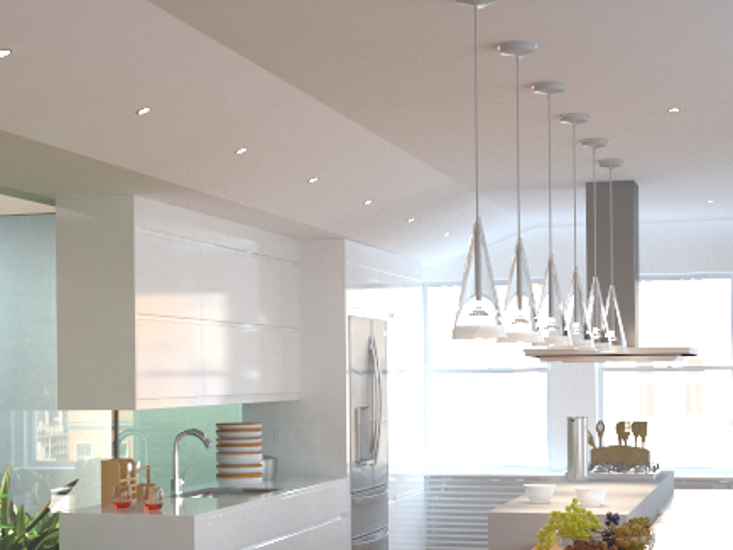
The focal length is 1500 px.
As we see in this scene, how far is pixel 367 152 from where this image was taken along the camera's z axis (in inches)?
281

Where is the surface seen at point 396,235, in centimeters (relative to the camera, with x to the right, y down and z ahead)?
(18, -25, 960)

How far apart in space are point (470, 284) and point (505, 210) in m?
5.89

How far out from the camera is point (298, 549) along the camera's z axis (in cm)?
806

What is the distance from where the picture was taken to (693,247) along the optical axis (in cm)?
1114

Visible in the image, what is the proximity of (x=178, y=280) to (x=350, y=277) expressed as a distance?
83.5 inches

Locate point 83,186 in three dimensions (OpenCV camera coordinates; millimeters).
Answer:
(-1230, -385, 6498)

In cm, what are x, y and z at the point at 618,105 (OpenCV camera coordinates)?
(103, -69, 624)

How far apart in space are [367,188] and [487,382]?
3.98 meters

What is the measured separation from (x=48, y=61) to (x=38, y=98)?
12.0 inches

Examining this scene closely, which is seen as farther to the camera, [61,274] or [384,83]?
[61,274]

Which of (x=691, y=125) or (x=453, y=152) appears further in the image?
(x=453, y=152)

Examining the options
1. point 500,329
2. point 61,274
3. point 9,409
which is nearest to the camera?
point 500,329

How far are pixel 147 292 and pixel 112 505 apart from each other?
1093 millimetres

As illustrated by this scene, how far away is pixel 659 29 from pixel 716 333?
6627 mm

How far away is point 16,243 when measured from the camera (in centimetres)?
653

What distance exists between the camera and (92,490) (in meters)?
7.17

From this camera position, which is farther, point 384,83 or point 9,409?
point 9,409

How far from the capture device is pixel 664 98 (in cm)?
611

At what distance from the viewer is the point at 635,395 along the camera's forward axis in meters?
11.3

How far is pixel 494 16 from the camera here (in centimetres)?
466

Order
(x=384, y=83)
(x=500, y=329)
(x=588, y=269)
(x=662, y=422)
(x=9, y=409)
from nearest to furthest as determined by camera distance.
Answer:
(x=500, y=329)
(x=384, y=83)
(x=9, y=409)
(x=588, y=269)
(x=662, y=422)

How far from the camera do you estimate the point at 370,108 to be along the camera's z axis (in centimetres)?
621
